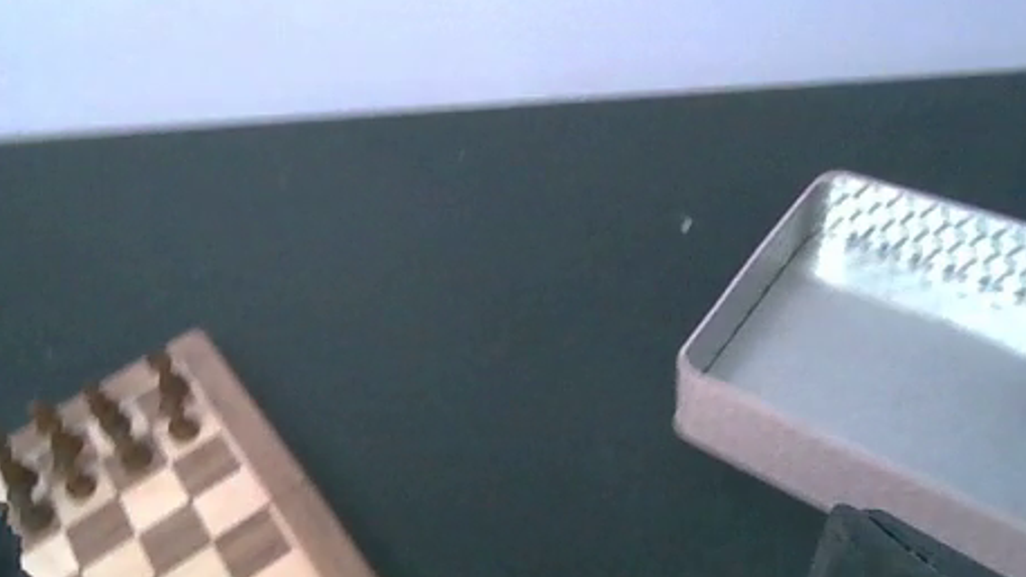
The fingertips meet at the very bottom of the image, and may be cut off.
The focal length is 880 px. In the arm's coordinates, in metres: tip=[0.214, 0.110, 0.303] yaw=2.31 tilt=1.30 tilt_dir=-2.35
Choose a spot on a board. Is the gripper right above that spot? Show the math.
Board: pixel (165, 575)
Where the gripper would land: below the image
Gap right in the image ≈ -0.169 m
Gap up in the image ≈ 0.160 m
Image right, in the arm's axes = (cos(yaw), sin(yaw)) = (cos(2.31), sin(2.31)) = (-0.674, 0.739)
Image up, in the arm's axes = (-sin(yaw), cos(yaw)) = (-0.739, -0.674)
Move = gap right × image right + gap up × image up = -0.169 × (-0.674, 0.739) + 0.160 × (-0.739, -0.674) = (-0.004, -0.233) m
Goal = tip + move = (0.214, 0.110) + (-0.004, -0.233) = (0.210, -0.123) m
Distance to move = √((-0.004)² + (-0.233)²) = 0.233 m
Lined up (within 0.02 m)? 0.233 ≥ 0.02, so no
